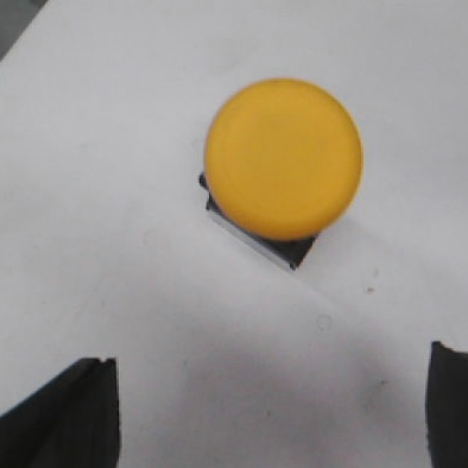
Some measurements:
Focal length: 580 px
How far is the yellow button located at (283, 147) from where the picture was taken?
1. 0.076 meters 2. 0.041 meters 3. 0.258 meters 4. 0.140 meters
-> 4. 0.140 meters
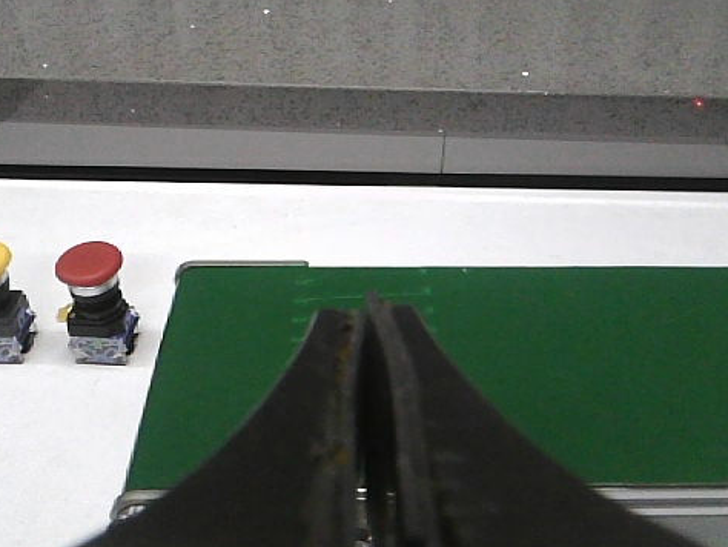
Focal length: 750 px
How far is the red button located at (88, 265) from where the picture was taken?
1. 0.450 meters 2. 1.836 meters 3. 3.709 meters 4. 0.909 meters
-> 1. 0.450 meters
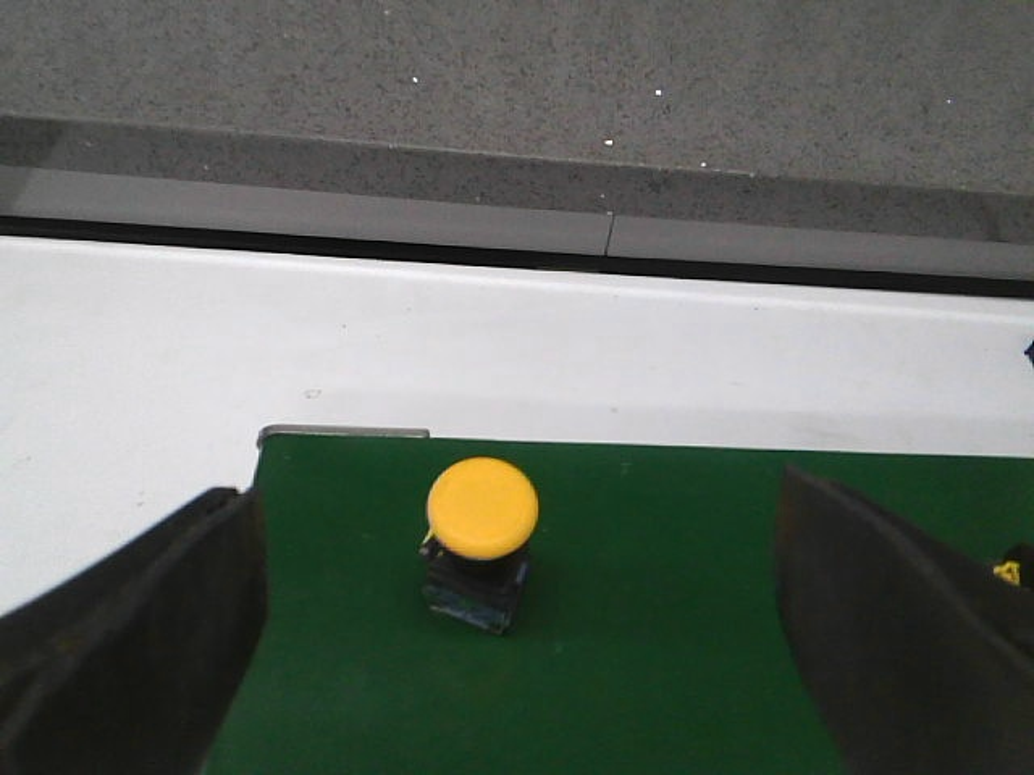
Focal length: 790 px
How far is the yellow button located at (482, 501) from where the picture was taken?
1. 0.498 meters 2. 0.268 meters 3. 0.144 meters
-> 2. 0.268 meters
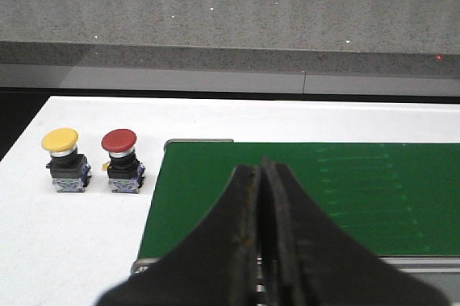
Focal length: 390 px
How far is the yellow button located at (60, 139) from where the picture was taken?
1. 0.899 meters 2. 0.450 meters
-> 2. 0.450 meters
